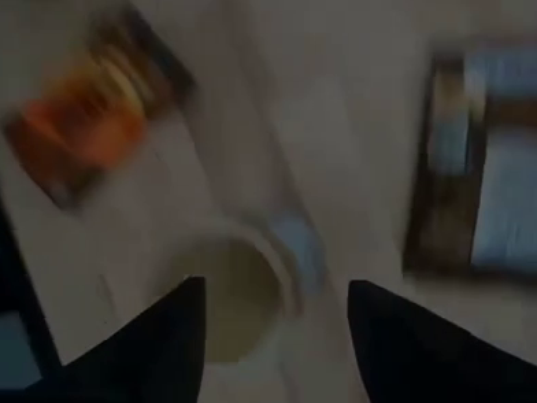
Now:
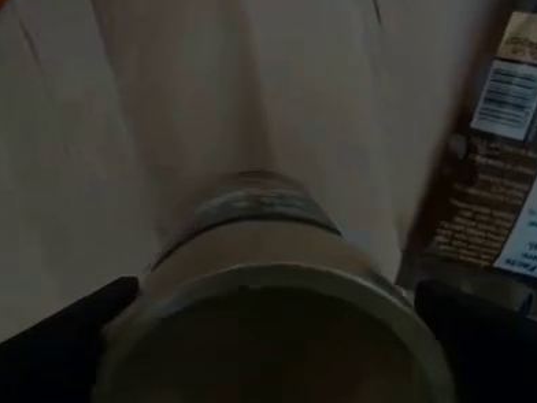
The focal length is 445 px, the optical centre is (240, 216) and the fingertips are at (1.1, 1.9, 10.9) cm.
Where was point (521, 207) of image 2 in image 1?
[476, 209]
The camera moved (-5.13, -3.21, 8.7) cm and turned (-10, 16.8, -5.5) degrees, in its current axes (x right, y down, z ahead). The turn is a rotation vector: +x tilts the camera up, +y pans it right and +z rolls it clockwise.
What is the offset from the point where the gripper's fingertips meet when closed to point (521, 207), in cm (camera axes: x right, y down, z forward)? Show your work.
Match in image 1: (476, 209)
Lens distortion: small
Corrected for the turn = (476, 209) rotated by (10, -16.8, 5.5) degrees = (333, 150)
Disparity in x = 333 − 521 = -188 px
Pixels from centre = 333 − 240 = 93 px
Depth = (focal length × move right − pixels from centre × move ahead) / disparity = (445 × (-5.13) − 93 × 8.7) / (-188) = (-2282.85 − 809.1) / (-188) = -3091.95 / (-188) = 16.4 cm
Right of the camera = (x − centre x) × depth / focal length = (521 − 240) × 16.4 / 445 = 10.4 cm
Down from the camera = (y − centre y) × depth / focal length = (207 − 216) × 16.4 / 445 = -0.3 cm
From the fingertips = (right, down, depth) − fingertips = (10.4, -0.3, 16.4) − (1.1, 1.9, 10.9) = (9.3, -2.2, 5.5) cm
Would closing now pinch that exact spot? no
